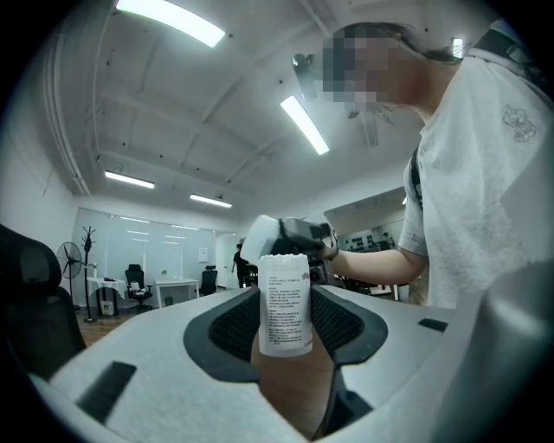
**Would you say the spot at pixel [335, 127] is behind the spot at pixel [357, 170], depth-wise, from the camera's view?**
No.

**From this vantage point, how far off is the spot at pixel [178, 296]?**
About 2.74 meters.

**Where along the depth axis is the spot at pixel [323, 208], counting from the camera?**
About 3.24 meters.

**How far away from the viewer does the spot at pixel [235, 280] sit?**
About 4.54 meters.

